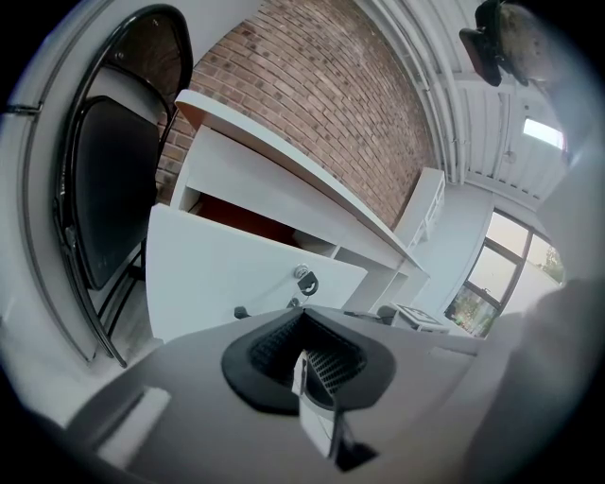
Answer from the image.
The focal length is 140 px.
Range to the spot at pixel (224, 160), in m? 0.152 m
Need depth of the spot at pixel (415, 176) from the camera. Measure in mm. 1419 mm
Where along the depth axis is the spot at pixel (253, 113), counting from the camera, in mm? 519 mm
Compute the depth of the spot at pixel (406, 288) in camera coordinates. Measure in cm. 124.1 cm
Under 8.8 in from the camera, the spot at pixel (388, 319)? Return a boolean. true
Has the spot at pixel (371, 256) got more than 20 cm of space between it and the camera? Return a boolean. true
